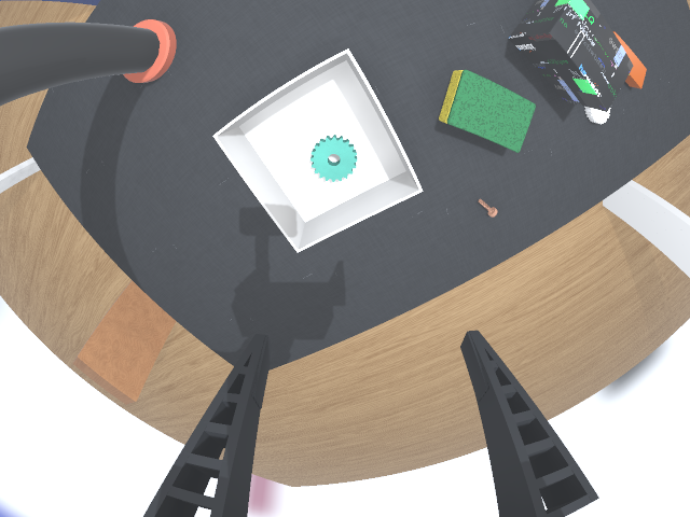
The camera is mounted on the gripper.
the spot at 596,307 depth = 166.0 centimetres
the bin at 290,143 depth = 33.7 centimetres
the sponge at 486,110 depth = 27.8 centimetres
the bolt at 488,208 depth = 37.7 centimetres
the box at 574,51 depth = 18.1 centimetres
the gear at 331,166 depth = 33.6 centimetres
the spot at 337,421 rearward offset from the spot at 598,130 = 210.6 centimetres
